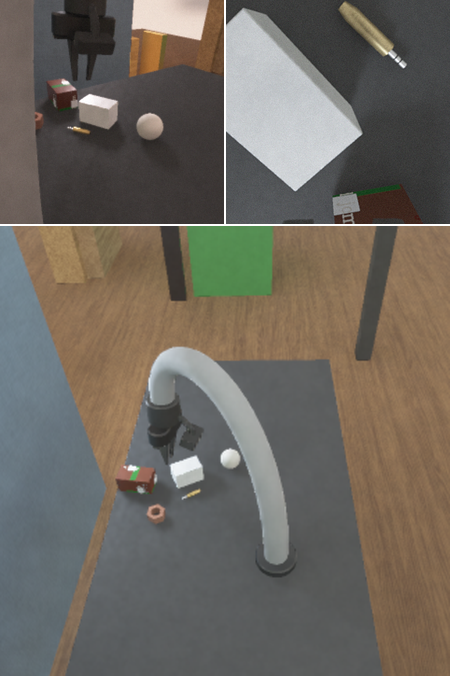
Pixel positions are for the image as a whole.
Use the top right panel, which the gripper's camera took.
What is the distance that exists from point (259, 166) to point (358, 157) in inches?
2.53

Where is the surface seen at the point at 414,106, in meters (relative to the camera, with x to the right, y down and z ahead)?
(0.049, -0.003, 0.171)

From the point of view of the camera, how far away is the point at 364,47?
0.521 feet

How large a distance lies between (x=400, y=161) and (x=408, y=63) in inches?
2.61

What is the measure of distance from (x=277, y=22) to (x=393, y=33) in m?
0.07

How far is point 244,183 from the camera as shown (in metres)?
0.18

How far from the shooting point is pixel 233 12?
0.489 ft

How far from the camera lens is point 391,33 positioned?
157mm

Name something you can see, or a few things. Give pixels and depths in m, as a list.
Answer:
- block (269,98): 0.115 m
- plug (369,31): 0.148 m

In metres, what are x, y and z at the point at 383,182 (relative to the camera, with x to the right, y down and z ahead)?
(0.032, 0.048, 0.186)

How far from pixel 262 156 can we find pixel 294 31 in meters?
0.07

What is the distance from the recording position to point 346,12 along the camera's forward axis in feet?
0.47

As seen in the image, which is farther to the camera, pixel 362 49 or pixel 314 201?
pixel 314 201

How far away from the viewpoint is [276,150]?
0.401 feet

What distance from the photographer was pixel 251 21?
10.6 centimetres

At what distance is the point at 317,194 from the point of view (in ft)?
0.61
